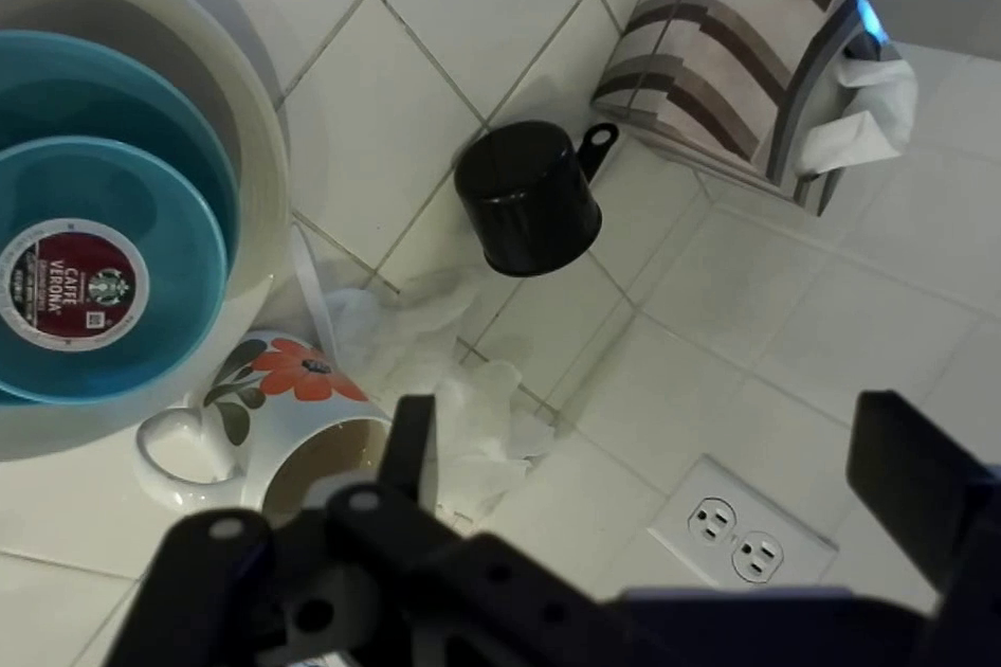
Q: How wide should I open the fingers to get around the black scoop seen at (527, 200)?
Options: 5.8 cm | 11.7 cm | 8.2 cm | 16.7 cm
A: 8.2 cm
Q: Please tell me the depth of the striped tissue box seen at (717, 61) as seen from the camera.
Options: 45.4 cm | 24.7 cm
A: 45.4 cm
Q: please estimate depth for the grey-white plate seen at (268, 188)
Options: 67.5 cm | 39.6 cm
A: 39.6 cm
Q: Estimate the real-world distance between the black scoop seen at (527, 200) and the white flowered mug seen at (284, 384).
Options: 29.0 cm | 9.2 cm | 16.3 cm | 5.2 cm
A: 16.3 cm
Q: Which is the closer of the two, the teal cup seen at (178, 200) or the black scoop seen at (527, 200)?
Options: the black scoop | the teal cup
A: the teal cup
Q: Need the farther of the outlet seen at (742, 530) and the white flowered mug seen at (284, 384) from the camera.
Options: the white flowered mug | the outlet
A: the outlet
